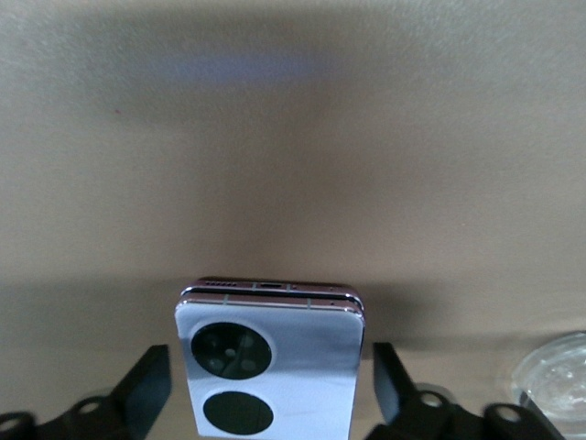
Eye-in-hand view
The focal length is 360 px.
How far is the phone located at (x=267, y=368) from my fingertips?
Measured at the fingertips, my distance to the phone located at (x=267, y=368) is 1.6 cm.

